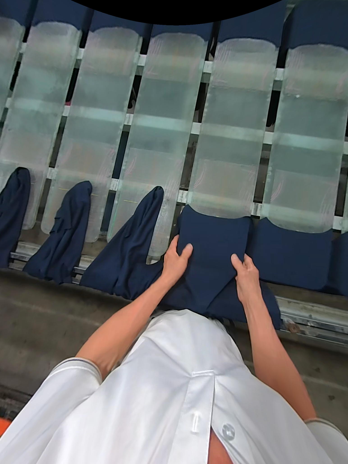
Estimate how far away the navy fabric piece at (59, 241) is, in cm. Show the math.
Edges: (90, 182), (36, 277)
Real size ≈ 33.4 cm
Apparent size = sqrt((90 - 36)^2 + (277 - 182)^2) = 109 px
Focal length ≈ 170 px
Depth = focal length * real size / apparent size = 170 * 33.4 / 109 = 52.1 cm
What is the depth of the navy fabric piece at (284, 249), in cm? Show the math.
Edges: (249, 246), (330, 261)
Real size ≈ 24.1 cm
Apparent size = sqrt((330 - 249)^2 + (261 - 246)^2) = 82 px
Depth = focal length * real size / apparent size = 170 * 24.1 / 82 = 50.0 cm
